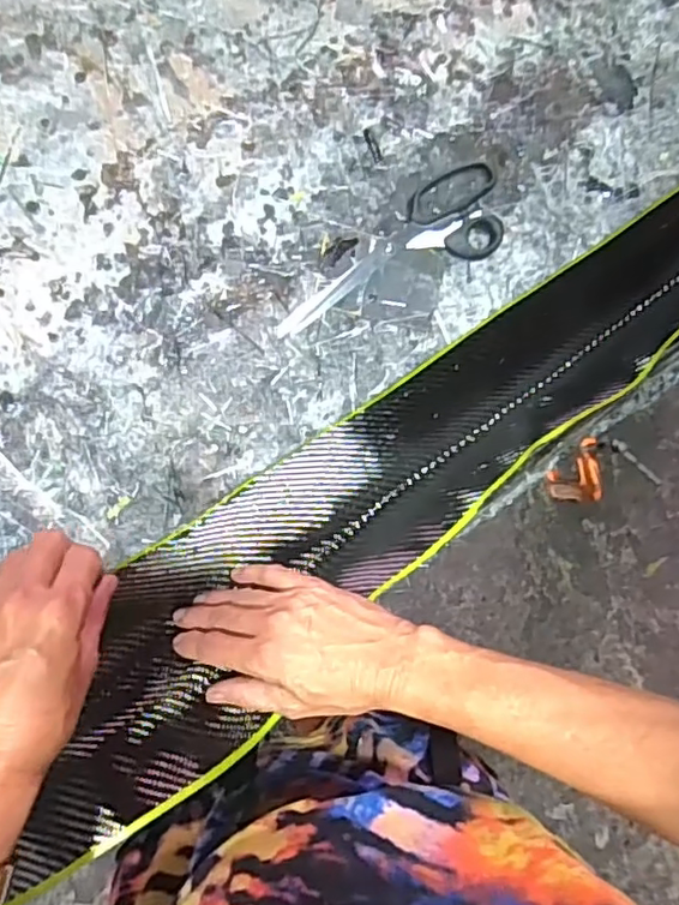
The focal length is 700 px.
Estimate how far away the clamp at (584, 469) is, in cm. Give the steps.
Edges: (585, 438), (584, 502)
Physical span across the view ≈ 5.9 cm
Span in the image = sqrt((585 - 584)^2 + (502 - 438)^2) = 64 px
Distance from the camera = focal length * physical span / span in the image = 700 * 5.9 / 64 = 64.5 cm
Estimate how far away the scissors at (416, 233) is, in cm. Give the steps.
Edges: (275, 330), (503, 238)
Physical span across the view ≈ 22.0 cm
Span in the image = sqrt((503 - 275)^2 + (330 - 238)^2) = 246 px
Distance from the camera = focal length * physical span / span in the image = 700 * 22.0 / 246 = 62.6 cm
